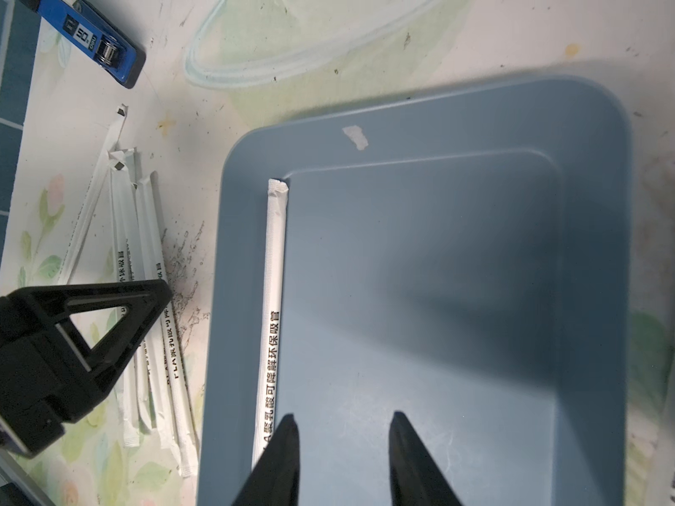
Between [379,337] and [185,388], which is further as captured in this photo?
[185,388]

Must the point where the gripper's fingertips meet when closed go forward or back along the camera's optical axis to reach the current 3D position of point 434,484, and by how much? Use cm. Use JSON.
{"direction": "back", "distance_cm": 3.1}

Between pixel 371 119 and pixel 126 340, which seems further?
pixel 126 340

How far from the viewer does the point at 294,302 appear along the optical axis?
0.617ft

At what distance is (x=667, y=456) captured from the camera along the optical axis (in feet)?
0.381

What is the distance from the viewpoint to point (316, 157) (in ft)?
0.586

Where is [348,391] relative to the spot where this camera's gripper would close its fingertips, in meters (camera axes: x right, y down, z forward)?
(0.007, 0.025, 0.074)

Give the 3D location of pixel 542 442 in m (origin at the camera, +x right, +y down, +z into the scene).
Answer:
(0.096, 0.083, 0.132)

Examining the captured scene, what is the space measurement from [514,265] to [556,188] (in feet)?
0.128

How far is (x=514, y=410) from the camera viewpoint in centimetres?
13.7

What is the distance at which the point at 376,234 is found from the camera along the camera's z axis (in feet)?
0.558

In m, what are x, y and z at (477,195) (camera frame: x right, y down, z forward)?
(0.074, -0.028, 0.152)

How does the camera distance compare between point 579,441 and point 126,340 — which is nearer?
point 579,441

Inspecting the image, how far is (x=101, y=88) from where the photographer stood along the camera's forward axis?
306 millimetres

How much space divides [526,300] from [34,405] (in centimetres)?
23.7

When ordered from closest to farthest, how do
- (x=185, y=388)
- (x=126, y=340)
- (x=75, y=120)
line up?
1. (x=126, y=340)
2. (x=185, y=388)
3. (x=75, y=120)

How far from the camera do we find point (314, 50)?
0.203 meters

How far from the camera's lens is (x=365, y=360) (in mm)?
166

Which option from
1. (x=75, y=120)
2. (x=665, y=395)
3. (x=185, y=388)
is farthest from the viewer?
(x=75, y=120)

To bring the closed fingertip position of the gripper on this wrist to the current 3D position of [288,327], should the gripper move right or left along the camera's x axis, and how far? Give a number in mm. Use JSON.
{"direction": "left", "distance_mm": 32}

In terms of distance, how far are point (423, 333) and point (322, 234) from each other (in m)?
0.082

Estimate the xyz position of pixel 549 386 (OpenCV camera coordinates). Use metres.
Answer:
(0.099, 0.059, 0.133)

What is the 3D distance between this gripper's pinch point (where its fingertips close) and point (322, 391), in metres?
0.085

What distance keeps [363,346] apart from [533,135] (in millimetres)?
135

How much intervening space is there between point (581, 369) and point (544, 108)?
0.109 metres

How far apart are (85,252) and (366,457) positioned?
330 mm

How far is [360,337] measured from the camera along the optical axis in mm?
169
